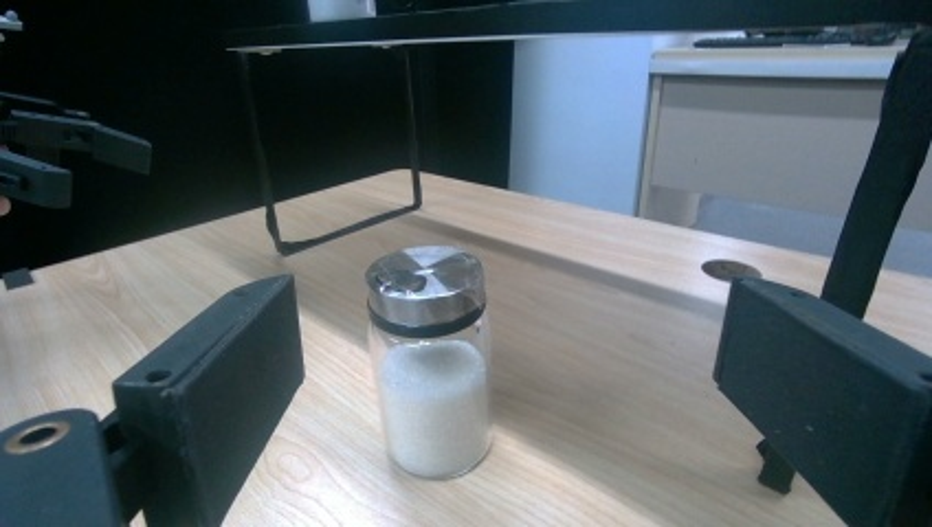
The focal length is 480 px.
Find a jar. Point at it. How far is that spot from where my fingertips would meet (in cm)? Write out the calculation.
Where the fingertips would meet: pixel (503, 291), depth ≈ 11.2 cm
Jar: pixel (427, 363), depth ≈ 28.8 cm
Forward = object depth − fingertip depth = 28.8 − 11.2 = 17.6 cm
Right of the fingertips ≈ -3.2 cm
Down from the fingertips ≈ 5.4 cm
Straight-line distance = √(forward² + right² + down²) = √(17.6² + (-3.2)² + 5.4²) = 18.7 cm
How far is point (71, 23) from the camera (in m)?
0.871
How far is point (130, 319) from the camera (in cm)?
52.8
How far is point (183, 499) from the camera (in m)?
0.063
